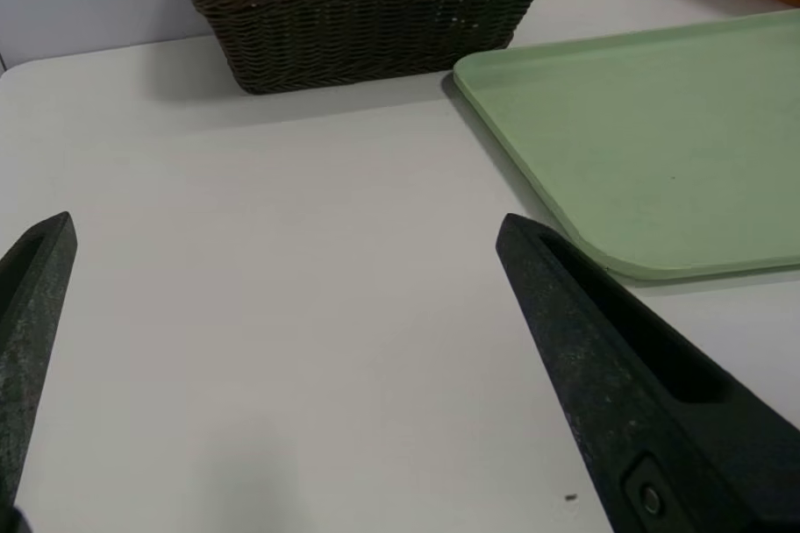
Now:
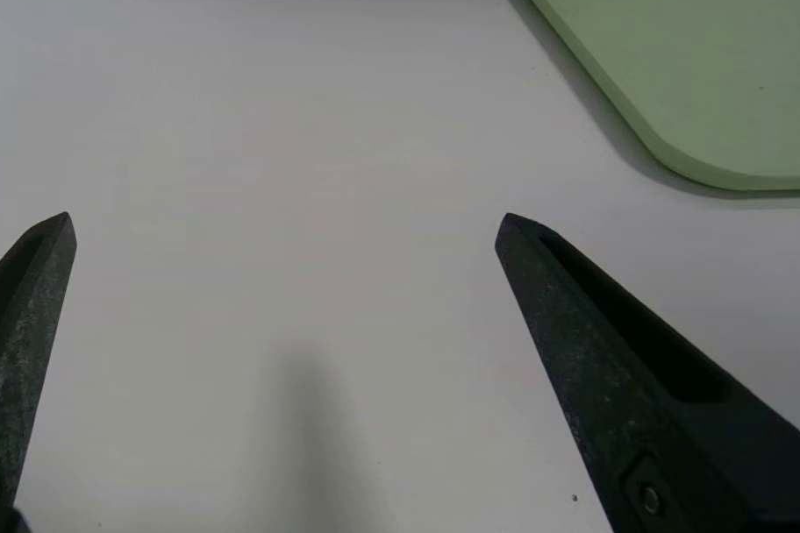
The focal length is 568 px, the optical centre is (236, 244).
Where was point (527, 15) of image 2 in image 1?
[471, 121]
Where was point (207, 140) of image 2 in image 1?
[202, 272]
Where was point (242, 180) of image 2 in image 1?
[234, 307]
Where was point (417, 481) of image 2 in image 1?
out of view
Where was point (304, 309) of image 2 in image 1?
[294, 426]
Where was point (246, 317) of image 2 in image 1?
[246, 437]
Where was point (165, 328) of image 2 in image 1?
[179, 453]
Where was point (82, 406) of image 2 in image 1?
[116, 531]
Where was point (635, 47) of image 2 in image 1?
[564, 147]
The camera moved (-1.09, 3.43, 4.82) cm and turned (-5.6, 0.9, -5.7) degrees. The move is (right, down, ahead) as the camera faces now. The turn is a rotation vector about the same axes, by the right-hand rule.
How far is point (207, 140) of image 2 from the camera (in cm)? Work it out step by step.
Match in image 1: (202, 272)
Lens distortion: small
Without the rotation = (202, 272) rotated by (5.6, -0.9, 5.7) degrees = (193, 213)
Shift in y = 213 - 140 = 73 px
Pixels from centre = 213 - 244 = -31 px
Depth = (focal length * move down - pixels from centre * move ahead) / shift = (568 * 3.43 - (-31) * 4.82) / 73 = (1948.24 - (-149.42)) / 73 = 2097.66 / 73 = 28.7 cm
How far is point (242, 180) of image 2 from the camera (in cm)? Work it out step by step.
Match in image 1: (234, 307)
Lens distortion: small
Without the rotation = (234, 307) rotated by (5.6, -0.9, 5.7) degrees = (222, 250)
Shift in y = 250 - 180 = 70 px
Pixels from centre = 250 - 244 = 6 px
Depth = (focal length * move down - pixels from centre * move ahead) / shift = (568 * 3.43 - 6 * 4.82) / 70 = (1948.24 - 28.92) / 70 = 1919.32 / 70 = 27.4 cm
